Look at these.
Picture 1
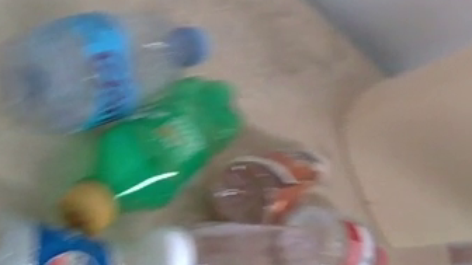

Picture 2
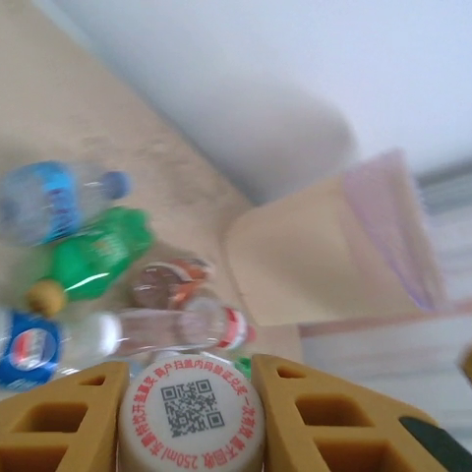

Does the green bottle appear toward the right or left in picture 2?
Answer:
left
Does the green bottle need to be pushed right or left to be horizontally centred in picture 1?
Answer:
right
